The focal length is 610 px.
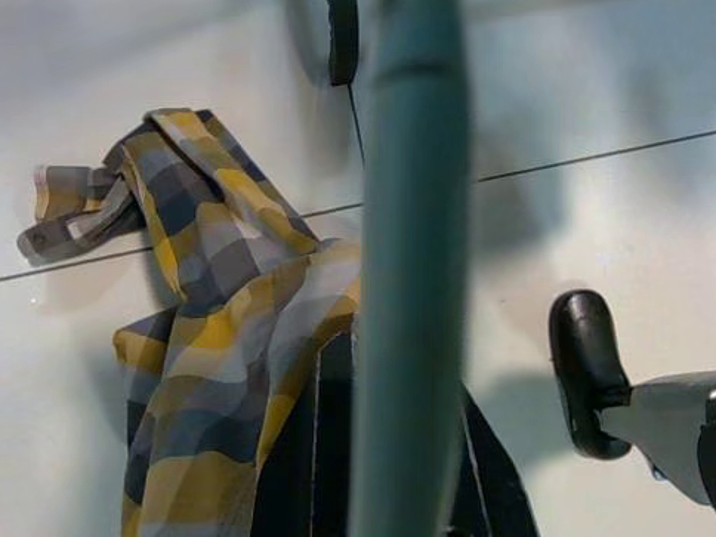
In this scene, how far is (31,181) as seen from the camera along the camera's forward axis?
65.1 centimetres

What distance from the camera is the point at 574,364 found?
670mm

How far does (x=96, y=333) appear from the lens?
0.66m

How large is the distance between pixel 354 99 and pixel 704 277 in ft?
1.50

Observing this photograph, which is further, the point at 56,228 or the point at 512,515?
the point at 56,228

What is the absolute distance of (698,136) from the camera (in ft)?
2.31

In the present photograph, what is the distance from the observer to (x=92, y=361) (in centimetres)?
66.2

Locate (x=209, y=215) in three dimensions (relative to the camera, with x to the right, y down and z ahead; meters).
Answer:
(-0.123, -0.044, 0.492)

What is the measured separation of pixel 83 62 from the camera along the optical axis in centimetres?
65.0

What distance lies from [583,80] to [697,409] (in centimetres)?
40.3

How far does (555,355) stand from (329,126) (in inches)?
14.38

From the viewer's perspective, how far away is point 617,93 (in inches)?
27.22

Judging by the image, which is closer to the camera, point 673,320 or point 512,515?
point 512,515

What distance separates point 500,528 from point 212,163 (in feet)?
1.58

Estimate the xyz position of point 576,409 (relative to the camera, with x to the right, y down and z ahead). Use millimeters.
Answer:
(244, 158, 674)

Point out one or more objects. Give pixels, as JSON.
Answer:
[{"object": "pale teal hanger", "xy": [411, 261]}]

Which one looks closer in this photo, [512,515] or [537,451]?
[512,515]

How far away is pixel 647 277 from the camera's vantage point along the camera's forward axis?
2.305 feet
